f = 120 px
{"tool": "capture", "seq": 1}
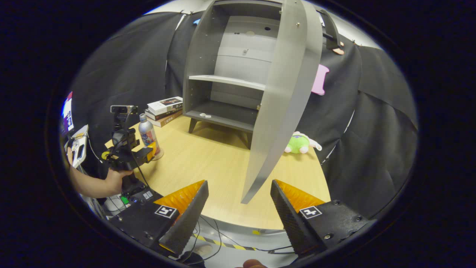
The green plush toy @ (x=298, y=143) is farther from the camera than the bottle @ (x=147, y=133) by 18.3 cm.
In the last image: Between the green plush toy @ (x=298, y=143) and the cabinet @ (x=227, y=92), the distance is 49.4 cm.
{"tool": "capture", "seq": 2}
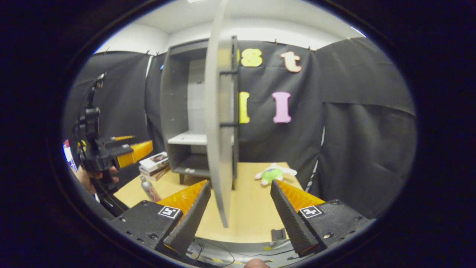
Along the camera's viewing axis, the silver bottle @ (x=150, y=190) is 37.9 cm out.
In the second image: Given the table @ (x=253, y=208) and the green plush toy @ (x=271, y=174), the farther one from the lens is the green plush toy.
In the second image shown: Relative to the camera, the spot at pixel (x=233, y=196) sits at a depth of 53.9 cm.
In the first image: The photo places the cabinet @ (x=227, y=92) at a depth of 65.4 cm.
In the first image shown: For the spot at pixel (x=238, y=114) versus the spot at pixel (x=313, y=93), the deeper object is the spot at pixel (x=313, y=93).
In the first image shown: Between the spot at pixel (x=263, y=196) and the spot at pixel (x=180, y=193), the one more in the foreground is the spot at pixel (x=180, y=193).
